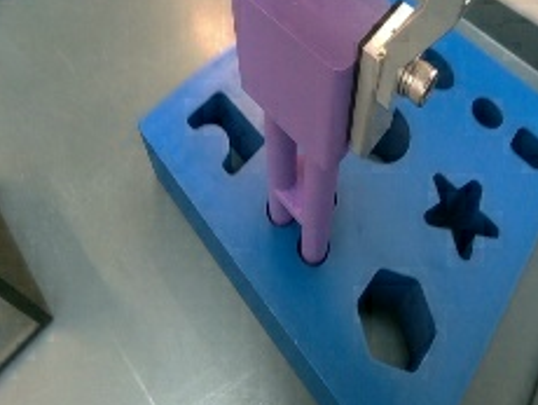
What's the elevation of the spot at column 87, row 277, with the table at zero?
Its height is 0.000 metres.
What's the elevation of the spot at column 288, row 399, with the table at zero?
Its height is 0.000 metres.
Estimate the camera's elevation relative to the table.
The camera is at 0.245 metres.
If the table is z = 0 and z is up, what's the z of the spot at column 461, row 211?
It's 0.028 metres up.
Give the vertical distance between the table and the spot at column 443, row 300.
It's 0.048 metres up.
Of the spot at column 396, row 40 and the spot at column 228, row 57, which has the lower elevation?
It's the spot at column 228, row 57.
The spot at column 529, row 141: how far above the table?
It's 0.040 metres up.
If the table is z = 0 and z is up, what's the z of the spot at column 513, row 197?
It's 0.047 metres up.
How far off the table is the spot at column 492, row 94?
It's 0.047 metres up.
